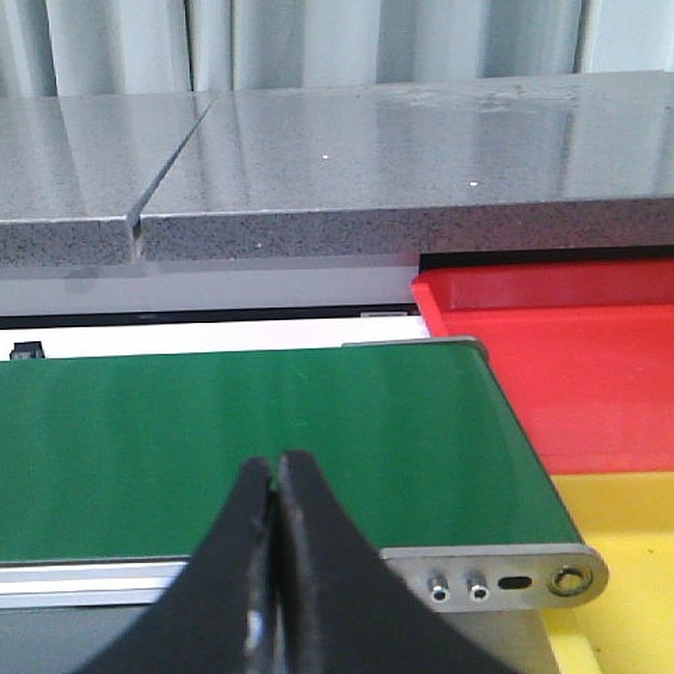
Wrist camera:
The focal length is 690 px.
[request] In the camera image, which side of the red tray at 605,350 is the gripper on: left or right?
[reply] left
[request] Which way, up or down in the image, would the yellow tray at 653,525 have to slide to end up at the red tray at 605,350?
[reply] up
[request] In which horizontal direction in the image should the gripper be moved to increase its clearance from the yellow tray at 653,525?
[reply] left
[request] Would the fingertips undershoot the level of the yellow tray at 653,525 were the gripper moved 0.09 m forward along its axis?
[reply] yes
